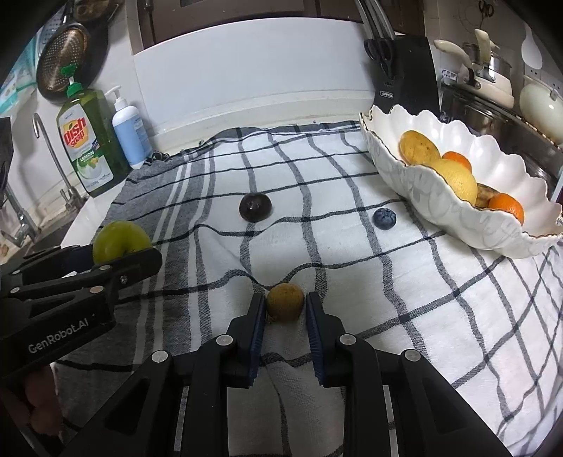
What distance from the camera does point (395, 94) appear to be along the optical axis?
324 mm

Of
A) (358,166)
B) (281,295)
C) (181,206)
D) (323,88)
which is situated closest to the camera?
(281,295)

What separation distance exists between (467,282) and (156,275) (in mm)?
265

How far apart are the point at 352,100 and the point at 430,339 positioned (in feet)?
1.637

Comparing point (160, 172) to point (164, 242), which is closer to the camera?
point (164, 242)

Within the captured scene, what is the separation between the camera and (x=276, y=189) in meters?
0.233

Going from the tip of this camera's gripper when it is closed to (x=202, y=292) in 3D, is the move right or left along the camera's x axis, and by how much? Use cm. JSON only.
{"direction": "left", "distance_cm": 6.2}

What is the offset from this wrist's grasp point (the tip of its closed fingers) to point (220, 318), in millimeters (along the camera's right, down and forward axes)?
(-45, 15, 7)

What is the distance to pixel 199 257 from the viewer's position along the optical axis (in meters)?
0.176

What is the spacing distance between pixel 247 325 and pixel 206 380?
1.42 inches

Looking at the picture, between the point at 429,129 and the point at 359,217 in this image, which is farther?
the point at 429,129

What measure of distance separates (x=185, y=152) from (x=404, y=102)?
441mm

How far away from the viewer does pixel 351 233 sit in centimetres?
17.8

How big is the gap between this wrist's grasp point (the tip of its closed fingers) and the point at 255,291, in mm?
29

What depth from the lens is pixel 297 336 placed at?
124mm

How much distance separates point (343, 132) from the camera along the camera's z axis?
335 millimetres

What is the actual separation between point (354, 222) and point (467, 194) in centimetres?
10.9

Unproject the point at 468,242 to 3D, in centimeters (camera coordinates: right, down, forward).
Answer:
(15.0, 0.0, 13.0)

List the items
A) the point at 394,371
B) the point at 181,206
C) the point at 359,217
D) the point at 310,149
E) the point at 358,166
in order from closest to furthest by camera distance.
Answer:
the point at 394,371, the point at 359,217, the point at 181,206, the point at 358,166, the point at 310,149

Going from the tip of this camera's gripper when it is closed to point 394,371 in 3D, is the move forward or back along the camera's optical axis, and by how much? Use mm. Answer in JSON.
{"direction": "back", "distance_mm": 67}

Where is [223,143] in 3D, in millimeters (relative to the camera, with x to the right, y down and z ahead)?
(-110, -178, 355)

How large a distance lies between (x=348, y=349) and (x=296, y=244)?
0.112 metres

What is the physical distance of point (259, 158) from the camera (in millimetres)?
293

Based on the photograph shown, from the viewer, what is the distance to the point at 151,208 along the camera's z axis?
9.52 inches

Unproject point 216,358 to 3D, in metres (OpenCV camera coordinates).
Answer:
(-0.024, 0.041, 0.065)

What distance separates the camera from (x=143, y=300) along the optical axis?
0.149 m
